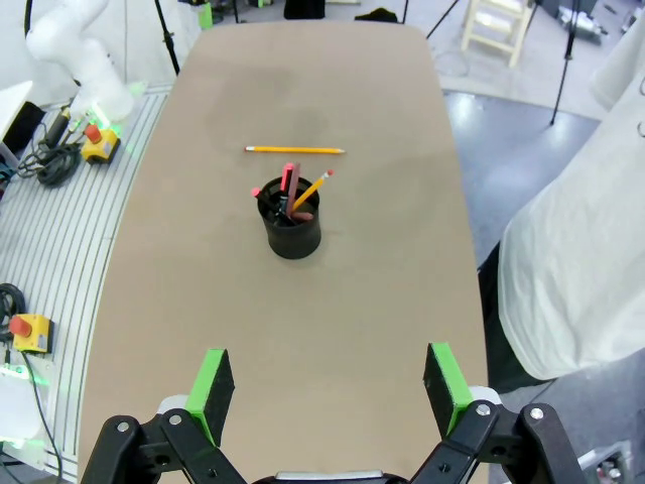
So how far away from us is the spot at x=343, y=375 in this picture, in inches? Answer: 18.7 in from the camera.
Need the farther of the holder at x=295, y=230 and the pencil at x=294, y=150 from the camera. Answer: The pencil is farther.
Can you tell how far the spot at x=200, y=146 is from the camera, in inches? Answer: Roughly 25.6 in from the viewpoint.
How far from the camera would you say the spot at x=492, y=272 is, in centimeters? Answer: Roughly 71.5 cm.
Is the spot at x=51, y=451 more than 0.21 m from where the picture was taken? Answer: yes
